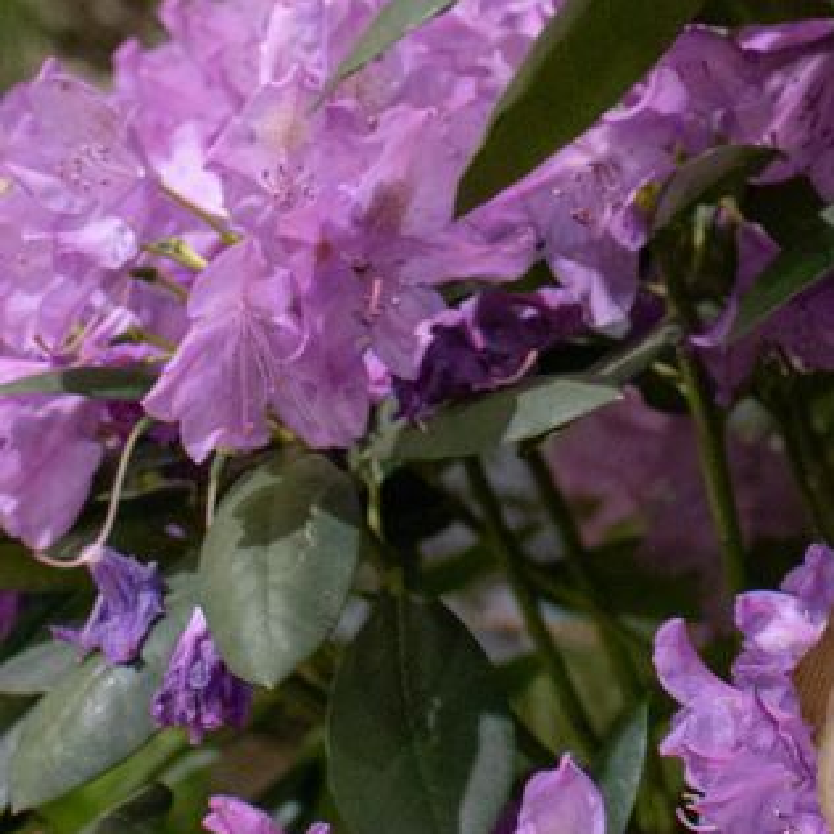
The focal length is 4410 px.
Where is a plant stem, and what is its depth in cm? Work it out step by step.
Location: (529, 603)
Edges: (468, 457), (592, 750)
Size in the image = sqrt((592 - 468)^2 + (750 - 457)^2) = 318 px
Real size ≈ 7.2 cm
Distance = focal length * real size / size in the image = 4410 * 7.2 / 318 = 99.8 cm
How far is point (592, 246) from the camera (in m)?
0.936
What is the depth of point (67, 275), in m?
0.935
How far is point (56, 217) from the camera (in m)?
0.933
